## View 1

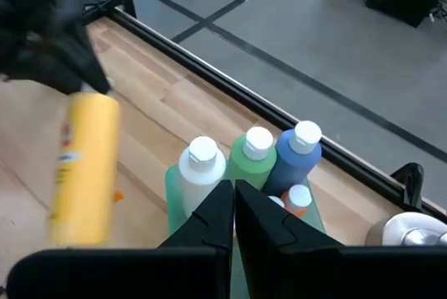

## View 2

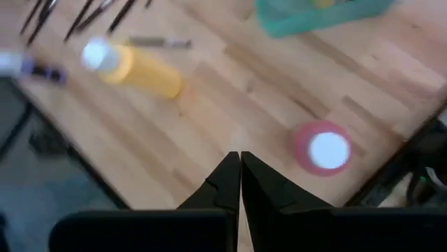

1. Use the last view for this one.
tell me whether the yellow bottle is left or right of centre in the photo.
left
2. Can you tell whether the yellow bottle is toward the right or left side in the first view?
left
